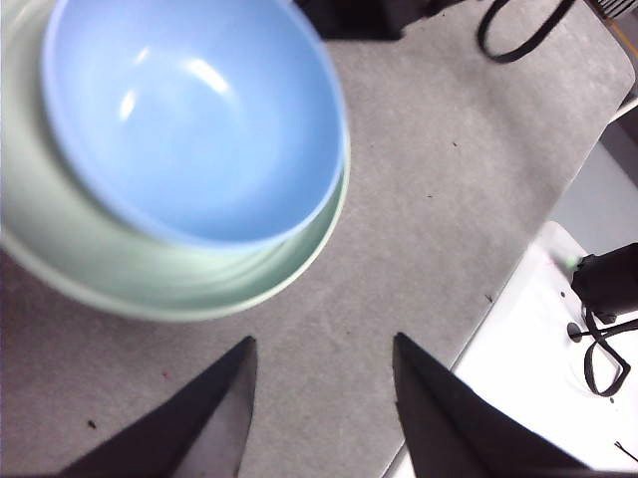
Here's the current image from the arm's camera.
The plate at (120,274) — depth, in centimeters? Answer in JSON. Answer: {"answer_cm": 23.0}
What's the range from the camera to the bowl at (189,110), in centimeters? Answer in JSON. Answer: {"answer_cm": 26.9}
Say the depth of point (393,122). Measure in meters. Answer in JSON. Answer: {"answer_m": 0.438}
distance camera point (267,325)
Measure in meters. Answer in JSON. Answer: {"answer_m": 0.306}
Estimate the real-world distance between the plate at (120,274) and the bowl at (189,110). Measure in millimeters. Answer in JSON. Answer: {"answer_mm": 105}
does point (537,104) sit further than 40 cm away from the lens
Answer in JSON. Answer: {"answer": true}
